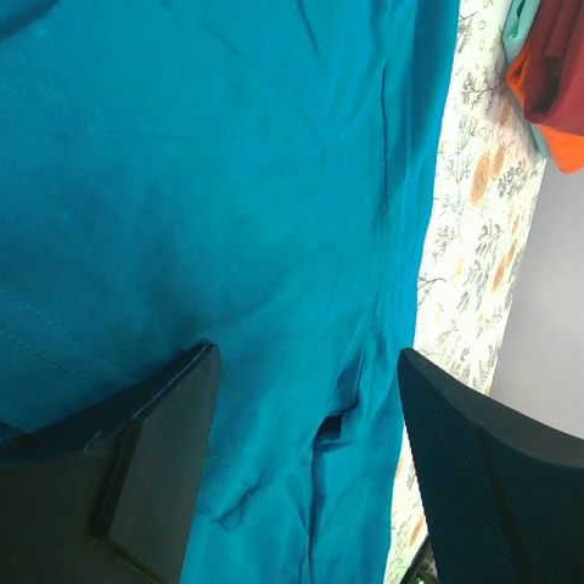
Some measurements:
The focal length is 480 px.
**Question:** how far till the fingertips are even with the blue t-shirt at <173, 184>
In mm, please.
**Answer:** Something like 16 millimeters.

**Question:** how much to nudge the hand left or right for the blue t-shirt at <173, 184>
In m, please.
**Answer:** Maybe 0.032 meters to the left.

